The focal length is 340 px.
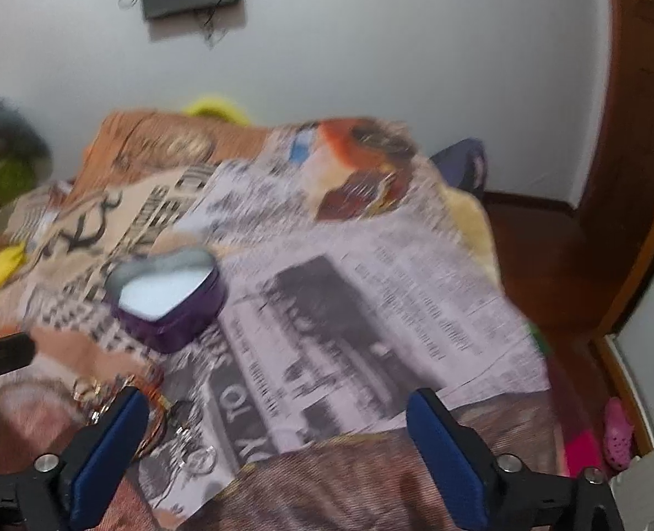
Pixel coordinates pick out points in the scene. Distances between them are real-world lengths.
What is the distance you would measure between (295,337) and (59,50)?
1.73m

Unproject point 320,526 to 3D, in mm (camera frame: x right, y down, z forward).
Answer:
(2, 122, 126)

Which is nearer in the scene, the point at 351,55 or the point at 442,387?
the point at 442,387

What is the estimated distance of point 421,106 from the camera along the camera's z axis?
1385 mm

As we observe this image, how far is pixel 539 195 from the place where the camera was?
1.71m

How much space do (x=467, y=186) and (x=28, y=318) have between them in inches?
57.37

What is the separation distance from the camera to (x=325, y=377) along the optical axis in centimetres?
20.2

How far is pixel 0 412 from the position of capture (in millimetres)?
128

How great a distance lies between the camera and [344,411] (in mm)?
181

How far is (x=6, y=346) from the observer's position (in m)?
0.11

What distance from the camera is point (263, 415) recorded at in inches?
7.12

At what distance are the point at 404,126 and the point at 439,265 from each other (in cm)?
57.5

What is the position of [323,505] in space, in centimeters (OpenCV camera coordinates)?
(0.3, 11.6, 13.6)

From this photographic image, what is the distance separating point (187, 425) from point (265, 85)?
1.41 meters

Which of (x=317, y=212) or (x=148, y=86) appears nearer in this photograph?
(x=317, y=212)

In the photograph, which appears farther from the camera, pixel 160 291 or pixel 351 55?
pixel 351 55

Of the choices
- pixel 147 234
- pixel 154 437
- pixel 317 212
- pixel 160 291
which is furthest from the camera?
pixel 317 212

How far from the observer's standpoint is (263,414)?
0.596ft

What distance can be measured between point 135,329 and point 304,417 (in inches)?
5.55

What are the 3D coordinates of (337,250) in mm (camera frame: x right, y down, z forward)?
(10, -15, 326)

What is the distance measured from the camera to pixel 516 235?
5.123 ft

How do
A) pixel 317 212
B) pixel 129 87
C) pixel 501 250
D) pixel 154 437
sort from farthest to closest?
1. pixel 501 250
2. pixel 129 87
3. pixel 317 212
4. pixel 154 437

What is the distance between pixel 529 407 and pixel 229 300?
0.25m
